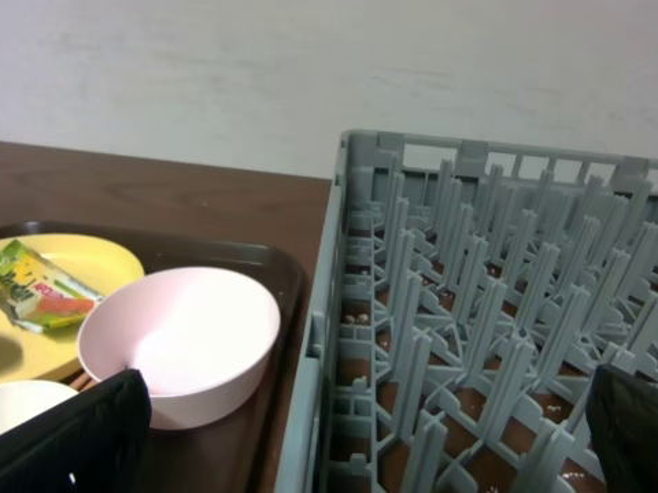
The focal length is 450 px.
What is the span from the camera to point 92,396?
8.3cm

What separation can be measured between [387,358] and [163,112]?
45.9 cm

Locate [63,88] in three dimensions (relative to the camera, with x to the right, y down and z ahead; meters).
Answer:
(-0.345, -0.207, 0.600)

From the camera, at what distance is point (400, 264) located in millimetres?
324

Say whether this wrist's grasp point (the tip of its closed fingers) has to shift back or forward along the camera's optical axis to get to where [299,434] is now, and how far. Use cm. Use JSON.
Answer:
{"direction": "forward", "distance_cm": 6.7}

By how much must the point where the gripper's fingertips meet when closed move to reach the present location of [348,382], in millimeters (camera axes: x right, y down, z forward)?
(7, 57, 205)

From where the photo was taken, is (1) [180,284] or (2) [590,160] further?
(2) [590,160]

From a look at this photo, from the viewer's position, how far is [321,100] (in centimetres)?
55.6

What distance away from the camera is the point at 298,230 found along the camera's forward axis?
1.588 feet

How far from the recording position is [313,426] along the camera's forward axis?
0.176 metres

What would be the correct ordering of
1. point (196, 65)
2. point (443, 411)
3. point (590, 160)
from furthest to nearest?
point (196, 65)
point (590, 160)
point (443, 411)

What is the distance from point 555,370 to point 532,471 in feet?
0.400

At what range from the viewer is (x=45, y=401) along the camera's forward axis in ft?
0.617

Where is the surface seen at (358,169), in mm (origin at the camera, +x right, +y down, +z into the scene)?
(34, -86, 496)

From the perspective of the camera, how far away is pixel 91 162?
608mm

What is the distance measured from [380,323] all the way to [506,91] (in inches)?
13.76

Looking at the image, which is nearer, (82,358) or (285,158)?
(82,358)

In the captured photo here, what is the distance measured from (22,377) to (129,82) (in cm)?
41.5

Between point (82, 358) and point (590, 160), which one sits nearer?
point (82, 358)

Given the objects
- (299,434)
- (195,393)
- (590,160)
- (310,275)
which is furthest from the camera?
(590,160)

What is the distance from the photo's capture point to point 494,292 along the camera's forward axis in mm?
268

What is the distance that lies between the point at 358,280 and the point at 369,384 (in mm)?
109

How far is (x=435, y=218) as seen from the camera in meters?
0.485

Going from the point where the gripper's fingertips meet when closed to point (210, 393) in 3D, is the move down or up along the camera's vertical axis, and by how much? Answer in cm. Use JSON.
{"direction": "down", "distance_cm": 4.5}

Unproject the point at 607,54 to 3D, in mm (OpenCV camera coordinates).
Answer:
(320, -221, 484)

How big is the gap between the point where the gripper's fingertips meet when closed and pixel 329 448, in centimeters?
17.5

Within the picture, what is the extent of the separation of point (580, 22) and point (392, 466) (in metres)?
0.501
